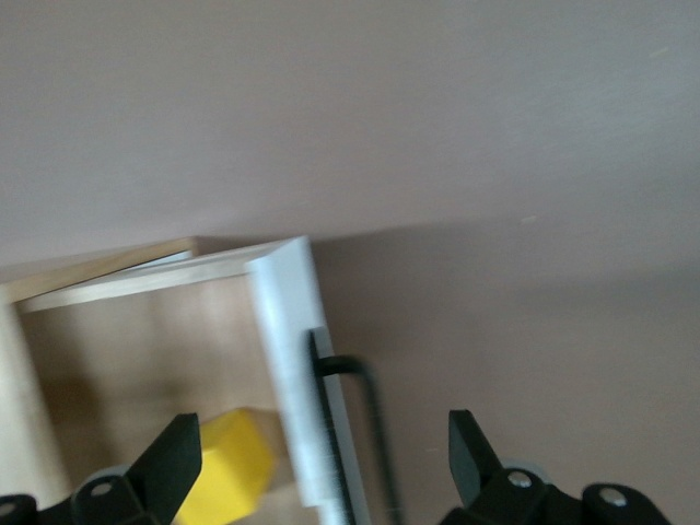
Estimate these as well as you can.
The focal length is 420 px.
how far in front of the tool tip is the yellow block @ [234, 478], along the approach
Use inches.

Around 3.4 inches.

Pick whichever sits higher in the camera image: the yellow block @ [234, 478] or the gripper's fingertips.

The gripper's fingertips.

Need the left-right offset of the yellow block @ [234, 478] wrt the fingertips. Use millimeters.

Left by 61 millimeters.

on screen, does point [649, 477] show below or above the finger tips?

Below.

